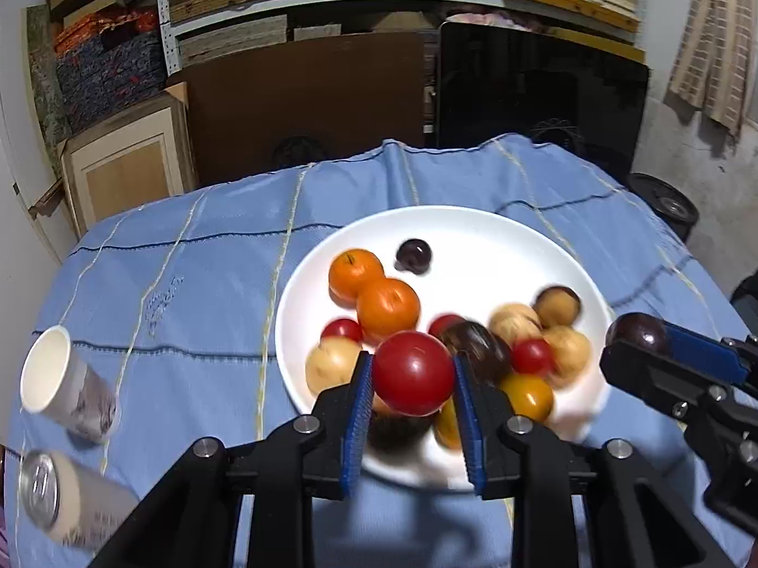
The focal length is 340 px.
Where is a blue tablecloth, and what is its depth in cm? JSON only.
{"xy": [199, 270], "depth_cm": 30.9}
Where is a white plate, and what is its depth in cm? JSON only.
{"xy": [471, 232], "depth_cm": 32.5}
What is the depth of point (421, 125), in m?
1.113
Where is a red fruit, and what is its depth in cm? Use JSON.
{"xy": [414, 373], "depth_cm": 10.5}
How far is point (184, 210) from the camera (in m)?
0.385
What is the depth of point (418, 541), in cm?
15.5
